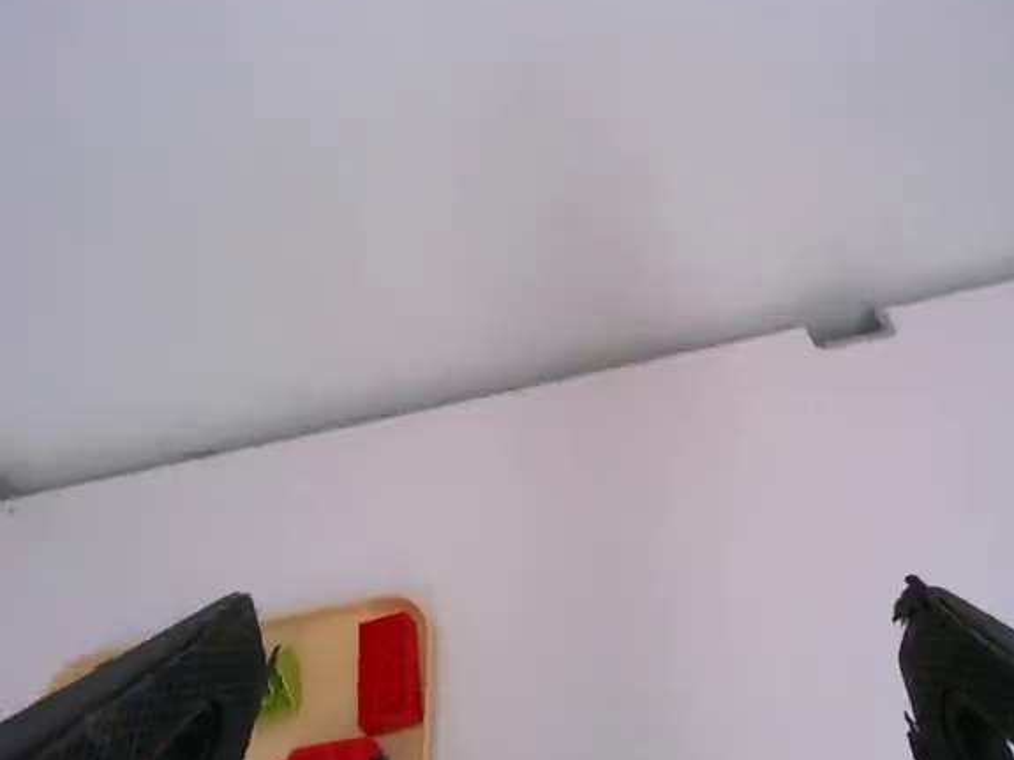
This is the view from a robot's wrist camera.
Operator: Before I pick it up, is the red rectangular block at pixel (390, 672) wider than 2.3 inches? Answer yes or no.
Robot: no
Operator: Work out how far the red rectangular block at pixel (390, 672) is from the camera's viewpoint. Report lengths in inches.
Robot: ~16.0 inches
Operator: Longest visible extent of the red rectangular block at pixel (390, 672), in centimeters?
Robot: ~6.7 centimeters
